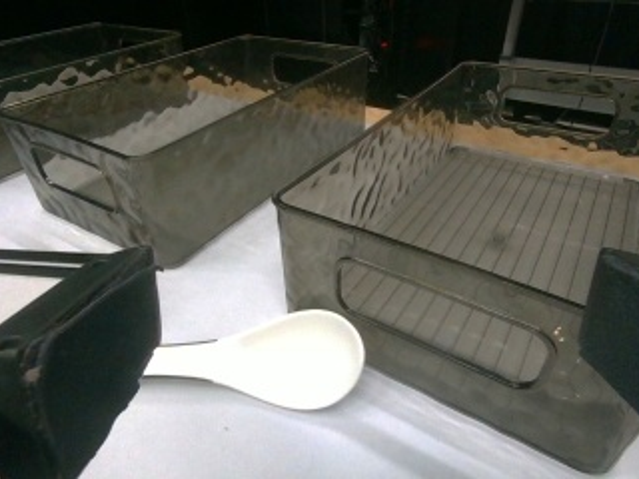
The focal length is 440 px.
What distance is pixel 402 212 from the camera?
0.308 m

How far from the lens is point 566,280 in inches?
9.72

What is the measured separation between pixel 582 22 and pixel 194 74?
161.2 centimetres

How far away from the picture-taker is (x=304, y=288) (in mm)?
200

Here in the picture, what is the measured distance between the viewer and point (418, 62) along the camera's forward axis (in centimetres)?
194.4

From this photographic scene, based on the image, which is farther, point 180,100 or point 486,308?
point 180,100

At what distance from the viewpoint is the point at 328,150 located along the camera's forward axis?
380 mm

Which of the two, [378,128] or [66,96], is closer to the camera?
[378,128]

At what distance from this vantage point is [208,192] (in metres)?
0.271

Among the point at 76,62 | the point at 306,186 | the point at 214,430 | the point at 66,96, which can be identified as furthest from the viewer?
the point at 76,62

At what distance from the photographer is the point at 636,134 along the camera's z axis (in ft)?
1.033

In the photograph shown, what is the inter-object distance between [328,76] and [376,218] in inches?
5.18

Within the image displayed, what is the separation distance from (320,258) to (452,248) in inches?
4.89

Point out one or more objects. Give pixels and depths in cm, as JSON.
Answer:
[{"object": "white spoon", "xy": [272, 358], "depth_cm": 19.4}]

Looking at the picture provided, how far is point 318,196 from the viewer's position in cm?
21.4

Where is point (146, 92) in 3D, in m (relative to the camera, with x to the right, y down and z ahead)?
(-0.152, -0.129, 0.382)

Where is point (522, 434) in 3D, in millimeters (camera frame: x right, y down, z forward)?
(80, 77, 169)

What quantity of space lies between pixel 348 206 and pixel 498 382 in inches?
4.83
